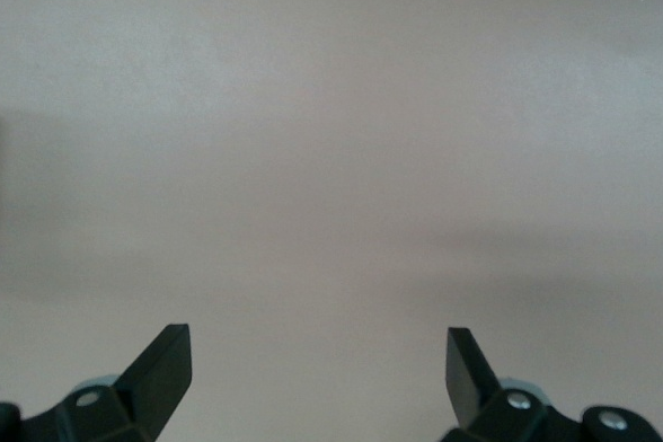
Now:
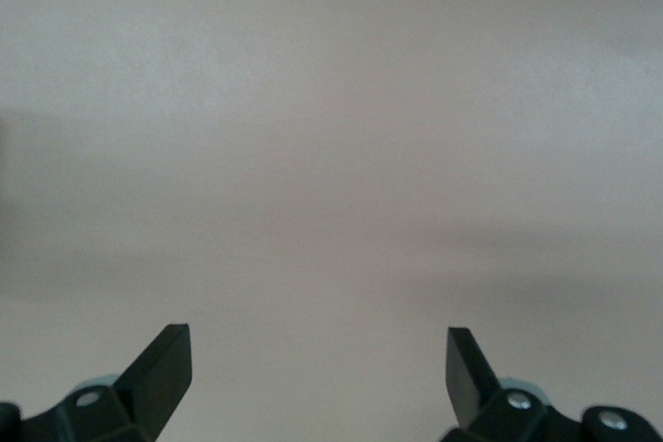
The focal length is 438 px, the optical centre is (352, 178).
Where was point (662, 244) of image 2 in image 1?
[662, 244]
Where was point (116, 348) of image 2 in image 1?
[116, 348]
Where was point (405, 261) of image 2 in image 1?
[405, 260]
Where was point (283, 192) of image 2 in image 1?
[284, 192]
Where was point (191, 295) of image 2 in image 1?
[191, 295]
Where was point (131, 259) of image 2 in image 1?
[131, 259]
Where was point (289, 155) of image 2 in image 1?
[289, 154]
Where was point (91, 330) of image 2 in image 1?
[91, 330]
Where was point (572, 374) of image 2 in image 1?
[572, 375]
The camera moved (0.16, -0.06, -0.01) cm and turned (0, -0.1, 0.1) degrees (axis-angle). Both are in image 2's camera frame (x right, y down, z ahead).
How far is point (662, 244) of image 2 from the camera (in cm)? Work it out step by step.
In image 1: (662, 244)
Lens distortion: small
Corrected for the turn = (662, 244) rotated by (0, 0.1, -0.1) degrees = (663, 244)
Disparity in x = 663 − 662 = 1 px, too small to triangulate
Depth by eye ≈ 59.3 cm
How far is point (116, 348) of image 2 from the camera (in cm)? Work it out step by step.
In image 1: (116, 348)
Lens distortion: small
Corrected for the turn = (116, 348) rotated by (0, 0.1, -0.1) degrees = (117, 348)
Disparity in x = 117 − 116 = 1 px, too small to triangulate
Depth by eye ≈ 59.5 cm
